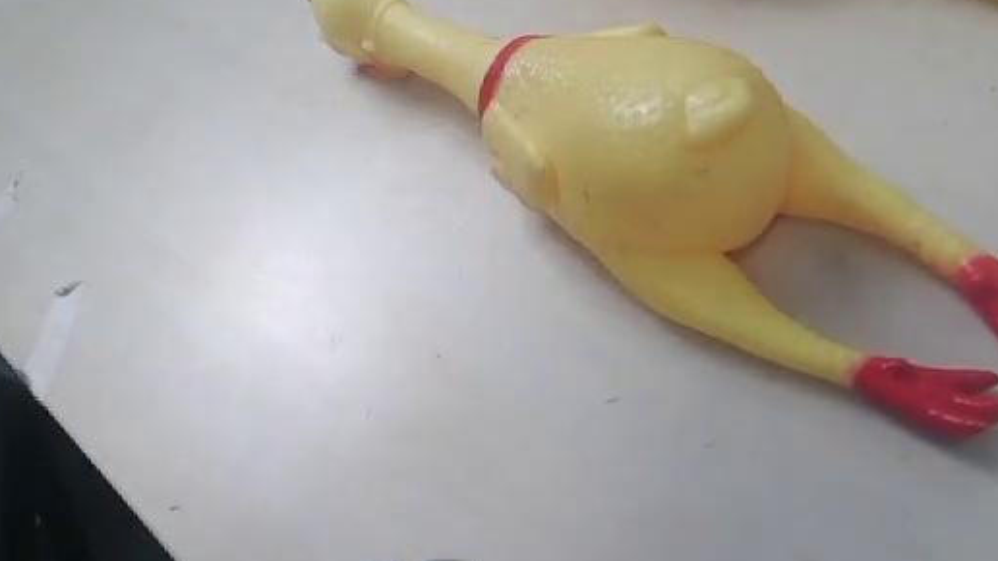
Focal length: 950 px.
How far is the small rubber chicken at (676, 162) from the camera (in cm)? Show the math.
True size: about 8.6 cm
Edge pixels: (602, 262), (750, 64)
Size in the image = sqrt((750 - 602)^2 + (262 - 64)^2) = 247 px
Depth = focal length * true size / size in the image = 950 * 8.6 / 247 = 33.1 cm
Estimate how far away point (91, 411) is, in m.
0.470
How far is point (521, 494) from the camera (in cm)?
36.4
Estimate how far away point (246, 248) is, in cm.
48.2
